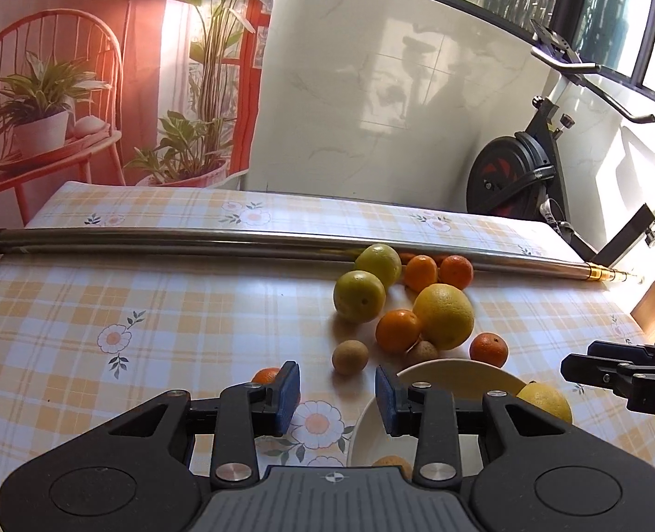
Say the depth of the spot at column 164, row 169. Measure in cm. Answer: Approx. 91.1 centimetres
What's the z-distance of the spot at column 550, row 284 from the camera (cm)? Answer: Approx. 43.9 centimetres
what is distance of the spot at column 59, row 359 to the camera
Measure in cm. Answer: Approx. 21.4 centimetres
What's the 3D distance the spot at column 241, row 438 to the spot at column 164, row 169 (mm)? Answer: Approx. 1011 millimetres
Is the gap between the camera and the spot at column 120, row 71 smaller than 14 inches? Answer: No
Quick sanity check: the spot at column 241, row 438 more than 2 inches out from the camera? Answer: Yes
